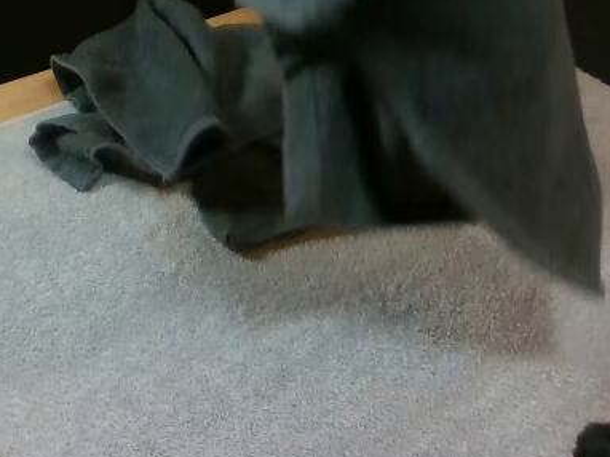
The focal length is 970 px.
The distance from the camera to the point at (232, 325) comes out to twenty-two inches.
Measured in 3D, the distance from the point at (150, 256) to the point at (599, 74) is seventeen inches.
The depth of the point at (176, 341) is twenty-one inches.
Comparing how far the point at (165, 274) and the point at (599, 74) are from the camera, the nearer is the point at (165, 274).
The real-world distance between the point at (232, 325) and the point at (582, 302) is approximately eight inches.
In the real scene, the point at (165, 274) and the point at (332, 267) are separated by four inches, point to point.
